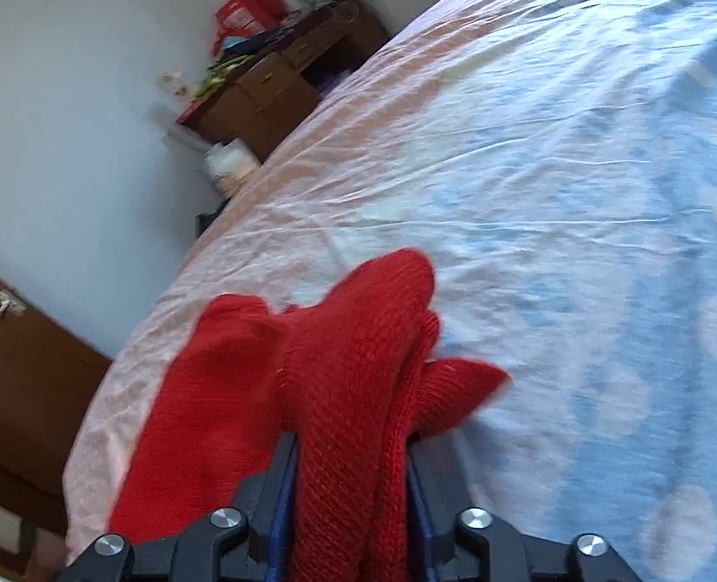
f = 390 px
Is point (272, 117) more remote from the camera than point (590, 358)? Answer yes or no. Yes
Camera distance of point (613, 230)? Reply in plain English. That's 0.5 ft.
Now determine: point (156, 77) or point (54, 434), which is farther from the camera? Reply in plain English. Looks like point (156, 77).
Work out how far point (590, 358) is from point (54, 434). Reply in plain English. Straight line: 6.3 ft.
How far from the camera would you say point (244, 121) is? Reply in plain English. About 5.2 ft.
